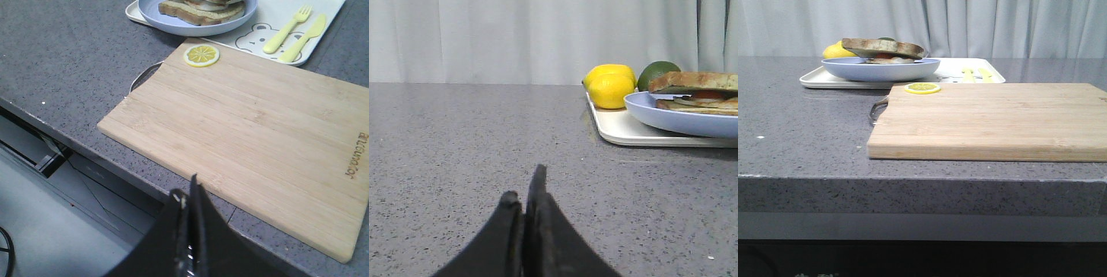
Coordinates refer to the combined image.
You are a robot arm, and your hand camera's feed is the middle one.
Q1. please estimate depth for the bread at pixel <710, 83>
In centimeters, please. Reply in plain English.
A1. Relative to the camera, the bread at pixel <710, 83> sits at a depth of 46.4 centimeters.

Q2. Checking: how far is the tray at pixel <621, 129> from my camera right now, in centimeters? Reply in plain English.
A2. The distance between the lens and the tray at pixel <621, 129> is 50.7 centimeters.

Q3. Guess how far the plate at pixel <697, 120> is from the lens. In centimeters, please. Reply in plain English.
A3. The camera is separated from the plate at pixel <697, 120> by 41.4 centimeters.

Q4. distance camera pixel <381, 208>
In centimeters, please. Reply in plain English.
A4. The distance from the camera to pixel <381, 208> is 31.1 centimeters.

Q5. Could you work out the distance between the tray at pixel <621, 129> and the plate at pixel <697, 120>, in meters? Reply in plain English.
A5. The real-world distance between the tray at pixel <621, 129> and the plate at pixel <697, 120> is approximately 0.113 meters.

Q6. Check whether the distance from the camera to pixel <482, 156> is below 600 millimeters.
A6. Yes

